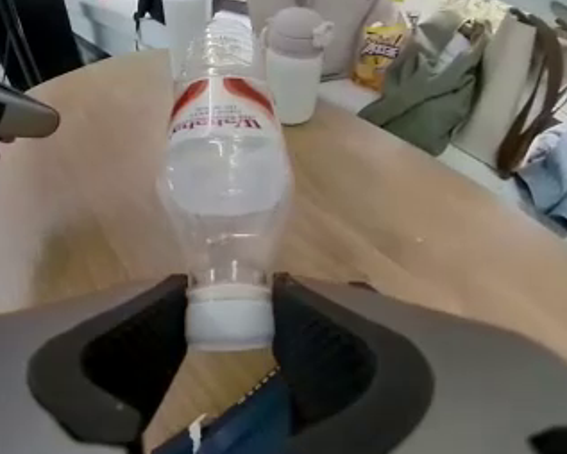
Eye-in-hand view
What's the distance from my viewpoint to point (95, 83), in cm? roughly 33.8 cm
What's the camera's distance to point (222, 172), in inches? roughly 3.8 in
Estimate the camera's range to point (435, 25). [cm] roughly 41.5 cm
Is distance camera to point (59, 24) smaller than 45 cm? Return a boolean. false
